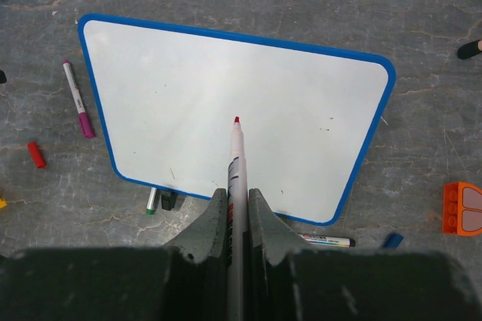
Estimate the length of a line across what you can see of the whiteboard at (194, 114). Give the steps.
Actual size ~ 29.7 cm
Opposite edges: (96, 99), (368, 143)
Size in pixels = sqrt((368 - 96)**2 + (143 - 99)**2) = 276 px
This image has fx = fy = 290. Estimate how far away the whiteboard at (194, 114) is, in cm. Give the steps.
Depth = focal length * actual size / size in pixels = 290 * 29.7 / 276 = 31.2 cm
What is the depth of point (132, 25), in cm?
27.2
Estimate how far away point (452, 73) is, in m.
0.404
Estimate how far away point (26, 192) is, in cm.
42.9
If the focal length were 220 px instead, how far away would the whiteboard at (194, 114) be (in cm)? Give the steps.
Depth = focal length * actual size / size in pixels = 220 * 29.7 / 276 = 23.7 cm
